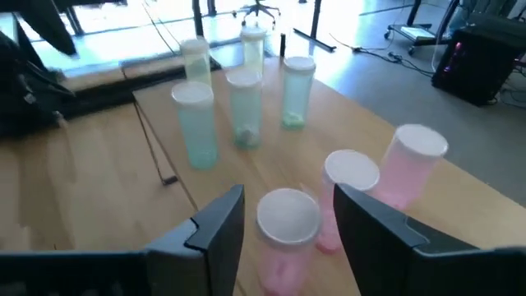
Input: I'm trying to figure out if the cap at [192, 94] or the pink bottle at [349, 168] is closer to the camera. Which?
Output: the pink bottle
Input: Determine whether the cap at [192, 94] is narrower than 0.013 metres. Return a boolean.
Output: false
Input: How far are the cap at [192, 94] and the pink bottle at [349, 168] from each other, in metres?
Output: about 0.107 metres
